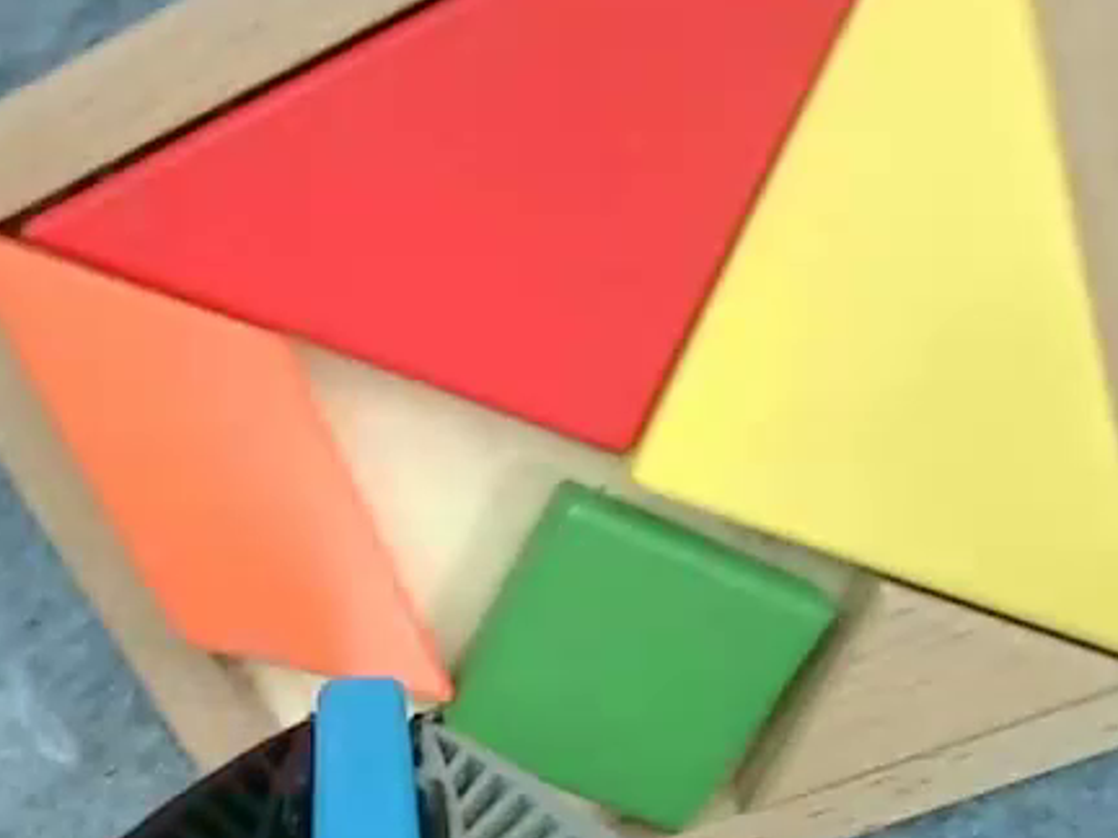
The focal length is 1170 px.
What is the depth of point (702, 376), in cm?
12.1
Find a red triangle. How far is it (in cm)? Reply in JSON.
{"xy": [524, 177], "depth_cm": 11.3}
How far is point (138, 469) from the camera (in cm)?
12.8
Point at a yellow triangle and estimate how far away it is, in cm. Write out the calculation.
Location: (912, 355)
Edge pixels: (890, 575), (1054, 107)
Span in pixels = sqrt((1054 - 890)**2 + (575 - 107)**2) = 496 px
Actual span ~ 4.9 cm
Distance = focal length * actual span / span in pixels = 1170 * 4.9 / 496 = 11.6 cm
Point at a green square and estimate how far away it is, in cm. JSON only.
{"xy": [640, 650], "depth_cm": 13.5}
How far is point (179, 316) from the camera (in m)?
0.121
